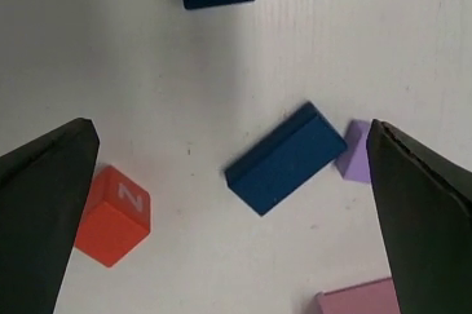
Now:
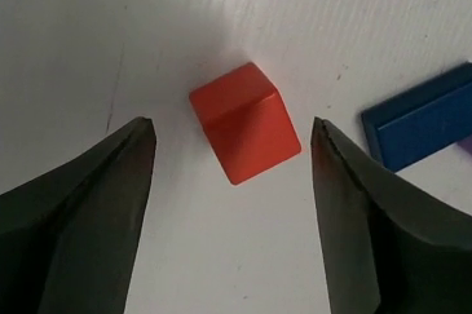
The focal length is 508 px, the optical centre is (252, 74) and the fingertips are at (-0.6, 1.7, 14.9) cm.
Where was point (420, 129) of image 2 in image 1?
[273, 175]
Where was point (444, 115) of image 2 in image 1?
[290, 158]
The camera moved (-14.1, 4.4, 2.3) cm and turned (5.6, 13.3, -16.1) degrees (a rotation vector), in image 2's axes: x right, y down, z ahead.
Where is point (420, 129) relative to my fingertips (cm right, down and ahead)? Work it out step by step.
Match in image 1: (273, 175)
Lens distortion: small
With the camera's turn undone = (273, 175) rotated by (-5.6, -13.3, 16.1) degrees = (117, 215)
Disparity in x = 117 − 420 = -303 px
Pixels from centre = 117 − 252 = -135 px
Depth = (focal length × move right − pixels from centre × move ahead) ÷ disparity = (508 × (-14.1) − (-135) × 2.3) ÷ (-303) = (-7162.8 − (-310.5)) ÷ (-303) = -6852.3 ÷ (-303) = 22.6 cm
Right of the camera = (x − centre x) × depth ÷ focal length = (420 − 252) × 22.6 ÷ 508 = 7.5 cm
Down from the camera = (y − centre y) × depth ÷ focal length = (129 − 74) × 22.6 ÷ 508 = 2.4 cm
From the fingertips = (right, down, depth) − fingertips = (7.5, 2.4, 22.6) − (-0.6, 1.7, 14.9) = (8.1, 0.7, 7.7) cm
Between the fingers? no
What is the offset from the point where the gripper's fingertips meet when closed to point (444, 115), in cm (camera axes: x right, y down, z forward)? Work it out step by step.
Match in image 1: (290, 158)
Lens distortion: small
With the camera's turn undone = (290, 158) rotated by (-5.6, -13.3, 16.1) degrees = (139, 202)
Disparity in x = 139 − 444 = -305 px
Pixels from centre = 139 − 252 = -113 px
Depth = (focal length × move right − pixels from centre × move ahead) ÷ disparity = (508 × (-14.1) − (-113) × 2.3) ÷ (-305) = (-7162.8 − (-259.9)) ÷ (-305) = -6902.9 ÷ (-305) = 22.6 cm
Right of the camera = (x − centre x) × depth ÷ focal length = (444 − 252) × 22.6 ÷ 508 = 8.5 cm
Down from the camera = (y − centre y) × depth ÷ focal length = (115 − 74) × 22.6 ÷ 508 = 1.8 cm
From the fingertips = (right, down, depth) − fingertips = (8.5, 1.8, 22.6) − (-0.6, 1.7, 14.9) = (9.1, 0.1, 7.7) cm
Between the fingers? no
